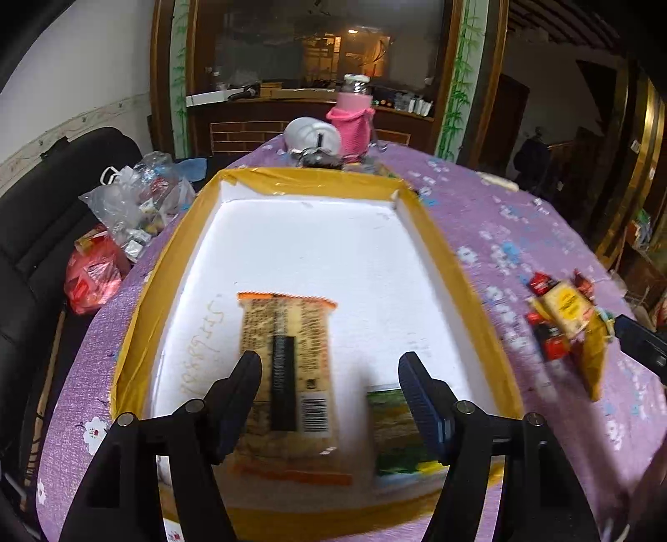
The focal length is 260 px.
The spot at x=257, y=92 or the spot at x=199, y=390, which one's closer? The spot at x=199, y=390
How far would I have to move to get from the spot at x=349, y=190 to the spot at x=324, y=345 in a straight line? 213 mm
For the log: distance between the spot at x=125, y=253 and the spot at x=221, y=208? 607 mm
For the spot at x=324, y=345 and the spot at x=125, y=253, whose distance to the camera is larger? The spot at x=125, y=253
How far away does the spot at x=349, y=190 sit from the point where this was shot? 299 mm
In this picture, how far from the camera is the spot at x=445, y=423? 66 mm
Depth of the spot at x=221, y=208 from the viewer? 275 mm
